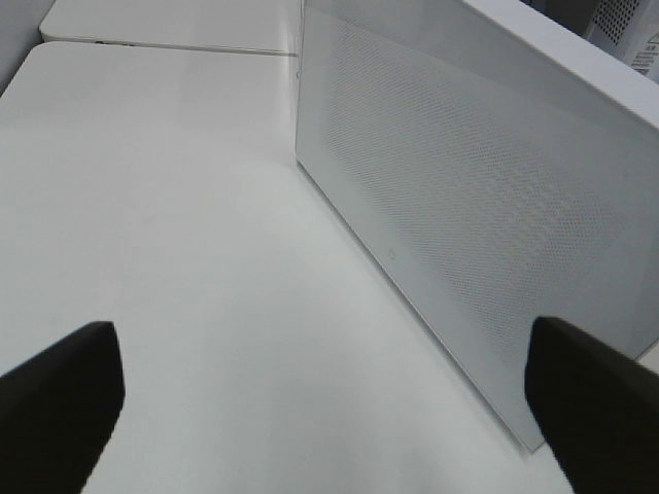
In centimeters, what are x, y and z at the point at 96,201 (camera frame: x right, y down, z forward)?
(-21.9, -2.2, 48.5)

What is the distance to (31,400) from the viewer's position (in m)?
0.086

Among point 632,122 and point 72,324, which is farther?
point 72,324

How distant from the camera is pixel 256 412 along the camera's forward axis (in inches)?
14.20

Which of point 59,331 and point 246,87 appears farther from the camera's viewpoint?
point 246,87

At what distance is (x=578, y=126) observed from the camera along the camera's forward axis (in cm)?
23.2

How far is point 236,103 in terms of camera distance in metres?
0.605

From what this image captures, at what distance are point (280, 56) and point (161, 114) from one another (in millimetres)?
190

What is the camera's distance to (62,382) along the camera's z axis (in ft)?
0.311

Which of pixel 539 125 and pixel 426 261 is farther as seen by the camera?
pixel 426 261

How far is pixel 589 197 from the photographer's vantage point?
0.240m

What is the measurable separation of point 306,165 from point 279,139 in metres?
0.063

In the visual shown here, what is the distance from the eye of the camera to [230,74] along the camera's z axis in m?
0.643

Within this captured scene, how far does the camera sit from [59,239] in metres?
0.452

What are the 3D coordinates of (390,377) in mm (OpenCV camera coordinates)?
(48, 115, 385)

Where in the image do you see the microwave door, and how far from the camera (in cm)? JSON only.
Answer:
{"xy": [464, 197], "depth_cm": 31.8}

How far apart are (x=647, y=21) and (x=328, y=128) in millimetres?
271

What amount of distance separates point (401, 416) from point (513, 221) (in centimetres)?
16.7
